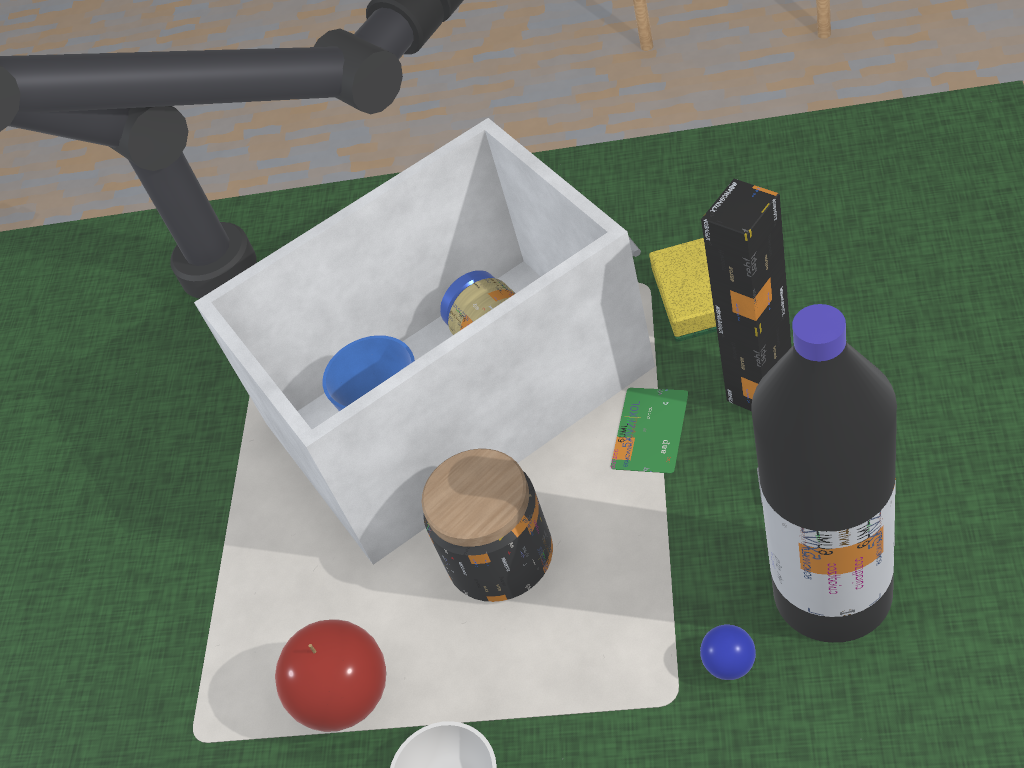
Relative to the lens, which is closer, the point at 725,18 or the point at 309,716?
the point at 309,716

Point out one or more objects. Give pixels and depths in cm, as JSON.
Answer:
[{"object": "ball", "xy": [727, 652], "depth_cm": 95.0}, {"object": "sponge", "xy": [685, 288], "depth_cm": 118.2}]

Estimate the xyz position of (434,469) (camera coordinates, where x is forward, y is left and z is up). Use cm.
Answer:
(107.8, 6.3, -6.9)

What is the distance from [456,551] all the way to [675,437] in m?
0.229

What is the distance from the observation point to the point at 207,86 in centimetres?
117.7

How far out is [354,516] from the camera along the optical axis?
1054 millimetres

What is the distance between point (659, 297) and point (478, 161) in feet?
0.682

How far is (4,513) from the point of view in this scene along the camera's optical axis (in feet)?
4.027

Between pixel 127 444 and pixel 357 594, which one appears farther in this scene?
pixel 127 444

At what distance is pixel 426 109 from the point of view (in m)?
2.958

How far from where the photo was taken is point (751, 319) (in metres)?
1.019

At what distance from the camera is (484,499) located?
1.002 metres

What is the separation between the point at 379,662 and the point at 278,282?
33.5cm

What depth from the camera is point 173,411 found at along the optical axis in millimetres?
1262

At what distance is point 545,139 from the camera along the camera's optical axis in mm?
2811

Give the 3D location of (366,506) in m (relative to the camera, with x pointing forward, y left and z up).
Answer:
(1.055, 0.115, -0.097)

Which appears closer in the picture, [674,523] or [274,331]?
[674,523]

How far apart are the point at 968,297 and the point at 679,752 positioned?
477mm
